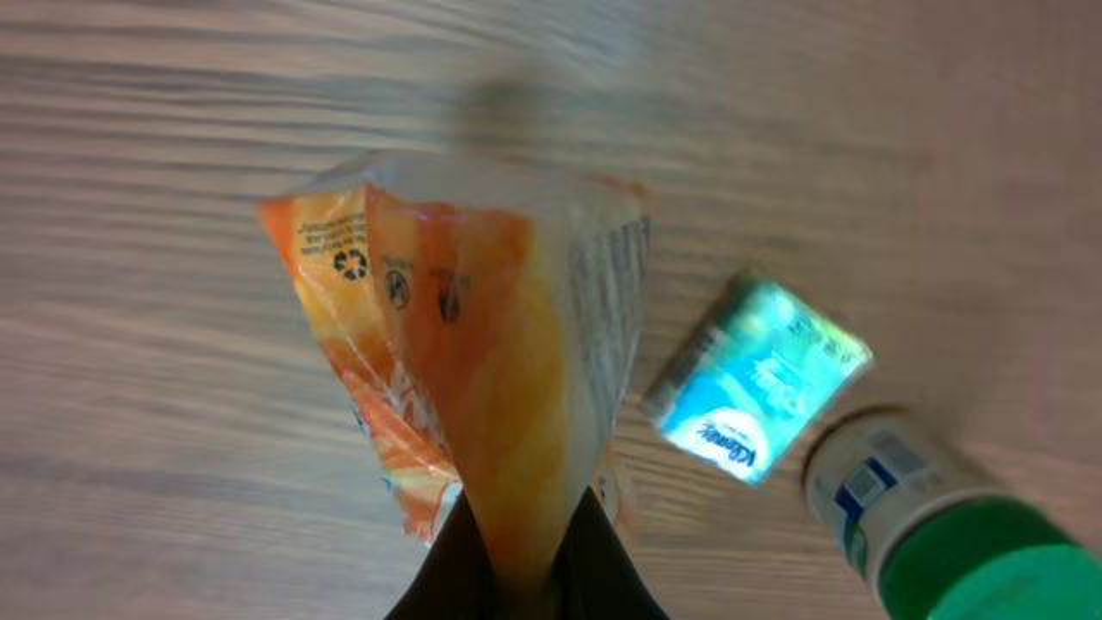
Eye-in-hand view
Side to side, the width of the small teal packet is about 5.6 cm.
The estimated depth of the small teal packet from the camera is 21.5 cm.
